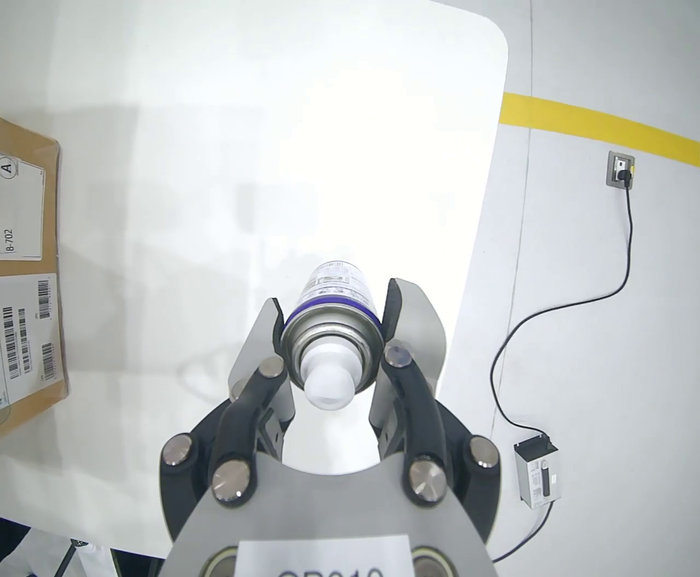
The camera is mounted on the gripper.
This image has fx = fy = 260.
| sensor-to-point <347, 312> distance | 9.9 centimeters. |
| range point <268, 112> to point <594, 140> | 118.0 centimeters. |
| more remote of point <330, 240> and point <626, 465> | Point <626, 465>. |
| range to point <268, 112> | 21.1 centimeters. |
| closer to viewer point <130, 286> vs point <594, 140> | Point <130, 286>. |
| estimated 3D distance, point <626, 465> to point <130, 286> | 170.0 centimeters. |
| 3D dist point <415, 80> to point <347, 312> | 22.6 centimeters. |
